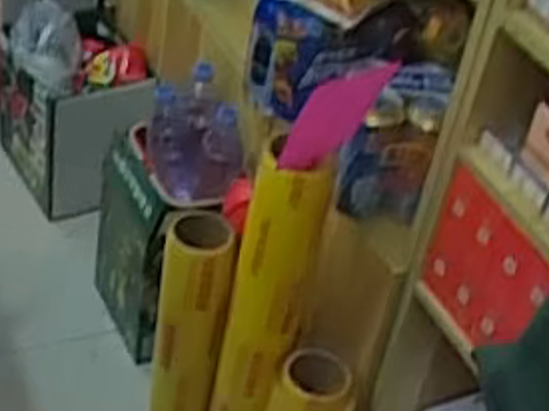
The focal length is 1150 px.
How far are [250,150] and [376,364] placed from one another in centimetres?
36.1

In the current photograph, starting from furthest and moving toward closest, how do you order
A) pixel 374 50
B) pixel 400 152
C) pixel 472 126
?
pixel 374 50
pixel 400 152
pixel 472 126

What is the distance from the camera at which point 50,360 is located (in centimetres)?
174.7

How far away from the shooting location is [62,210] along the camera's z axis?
77.61 inches

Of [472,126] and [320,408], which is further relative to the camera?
[320,408]

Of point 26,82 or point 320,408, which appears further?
point 26,82

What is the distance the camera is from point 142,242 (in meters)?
1.701

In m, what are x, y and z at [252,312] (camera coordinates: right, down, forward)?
(-0.029, 0.133, 1.451)

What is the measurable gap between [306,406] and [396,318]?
16.2 centimetres

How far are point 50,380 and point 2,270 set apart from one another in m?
0.222

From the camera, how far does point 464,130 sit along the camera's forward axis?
51.38 inches

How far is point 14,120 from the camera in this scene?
1.995 m

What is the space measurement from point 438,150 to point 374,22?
253 mm

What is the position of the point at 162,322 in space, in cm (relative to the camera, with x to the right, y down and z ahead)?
(-15.5, 16.3, 159.6)

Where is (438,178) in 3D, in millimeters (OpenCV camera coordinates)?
(187, -32, 1381)

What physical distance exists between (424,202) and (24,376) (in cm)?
66.9

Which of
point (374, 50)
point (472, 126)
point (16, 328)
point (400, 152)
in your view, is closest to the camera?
point (472, 126)

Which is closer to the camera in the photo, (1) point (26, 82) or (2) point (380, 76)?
(2) point (380, 76)

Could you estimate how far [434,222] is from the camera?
1392 mm

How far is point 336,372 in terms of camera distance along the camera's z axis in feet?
5.152

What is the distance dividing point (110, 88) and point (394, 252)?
683mm

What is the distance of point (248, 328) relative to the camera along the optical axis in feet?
4.804

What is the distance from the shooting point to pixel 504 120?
49.11 inches
